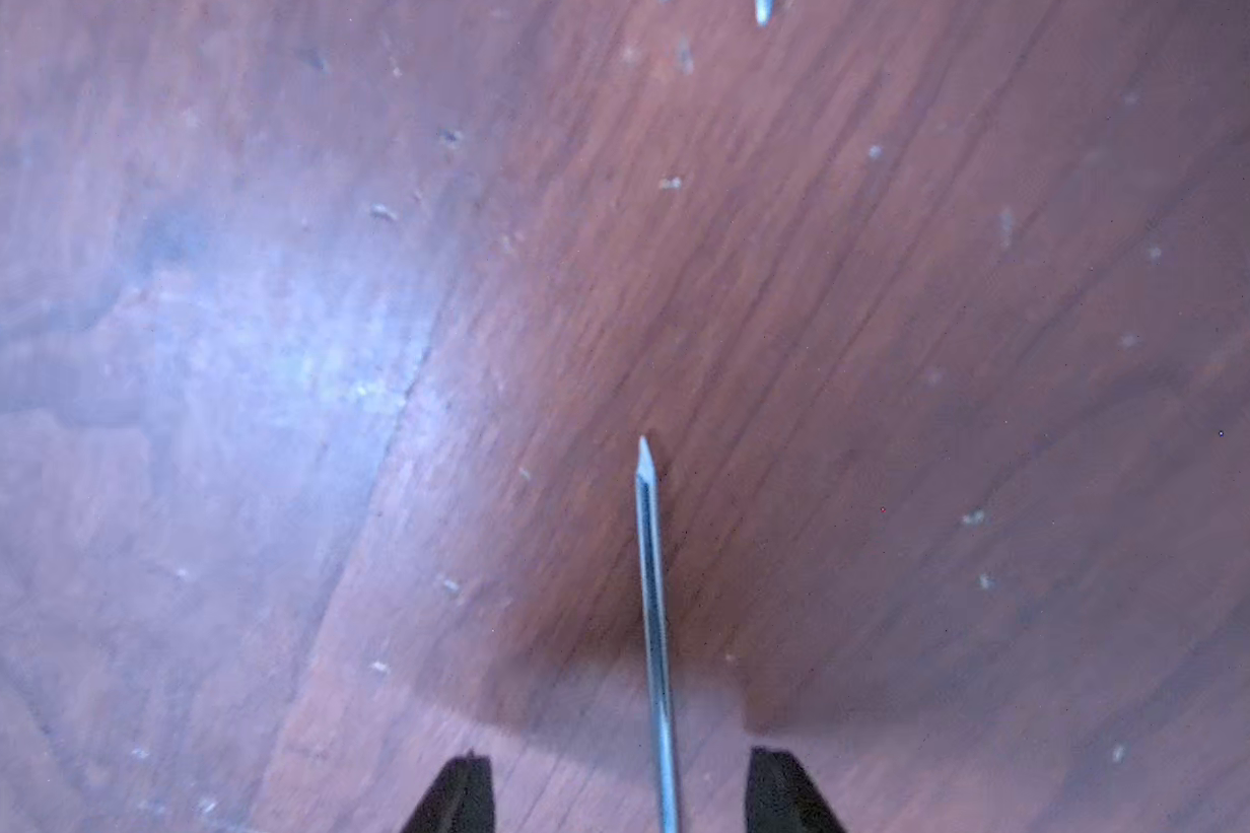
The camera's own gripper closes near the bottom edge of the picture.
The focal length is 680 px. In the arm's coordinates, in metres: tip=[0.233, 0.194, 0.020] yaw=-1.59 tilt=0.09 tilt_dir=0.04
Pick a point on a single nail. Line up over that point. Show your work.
Single nail: pixel (658, 655)
Going straight down, the gripper lands at: (629, 734)
Gap right in the image ≈ 0.005 m
Gap up in the image ≈ 0.015 m
Image right, in the arm's axes = (cos(yaw), sin(yaw)) = (cos(-1.59), sin(-1.59)) = (-0.019, -1.000)
Image up, in the arm's axes = (-sin(yaw), cos(yaw)) = (1.000, -0.019)
Move = gap right × image right + gap up × image up = 0.005 × (-0.019, -1.000) + 0.015 × (1.000, -0.019) = (0.015, -0.005) m
Target = tip + move = (0.233, 0.194) + (0.015, -0.005) = (0.248, 0.189) m
Length of the move = √(0.015² + (-0.005)²) = 0.016 m
Already lined up (within 0.02 m)? 0.016 < 0.02, so yes
